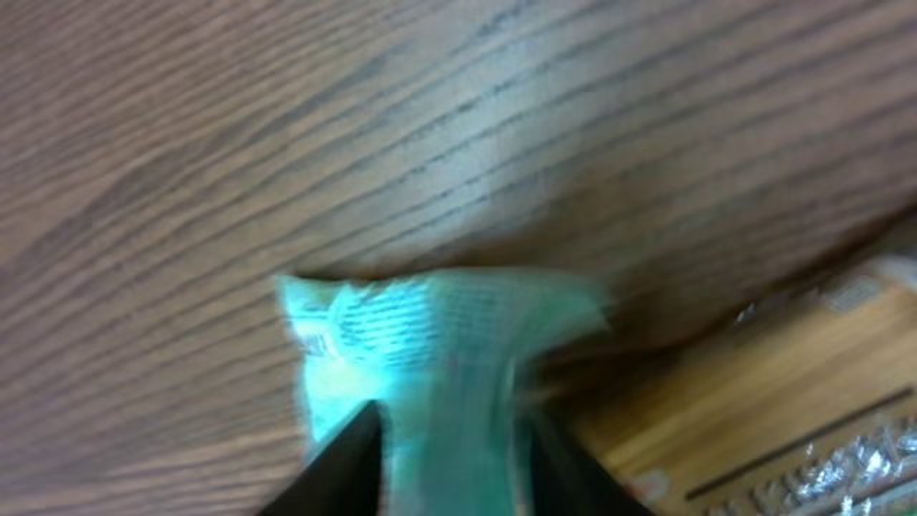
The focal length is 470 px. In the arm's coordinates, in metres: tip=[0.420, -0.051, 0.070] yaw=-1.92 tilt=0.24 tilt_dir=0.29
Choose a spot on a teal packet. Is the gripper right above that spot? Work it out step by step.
Teal packet: pixel (419, 343)
Where the gripper would land: (483, 313)
Error right in the image ~ -0.022 m
Error up in the image ~ -0.011 m
Image right, in the arm's axes = (cos(yaw), sin(yaw)) = (cos(-1.92), sin(-1.92)) = (-0.342, -0.940)
Image up, in the arm's axes = (-sin(yaw), cos(yaw)) = (0.940, -0.342)
Move = error right * image right + error up * image up = -0.022 * (-0.342, -0.940) + (-0.011) * (0.940, -0.342) = (-0.003, 0.024) m
New position = tip + move = (0.420, -0.051) + (-0.003, 0.024) = (0.417, -0.027) m
Distance to move = sqrt((-0.003)**2 + 0.024**2) = 0.024 m
Lined up (within 0.02 m)? 0.024 >= 0.02, so no
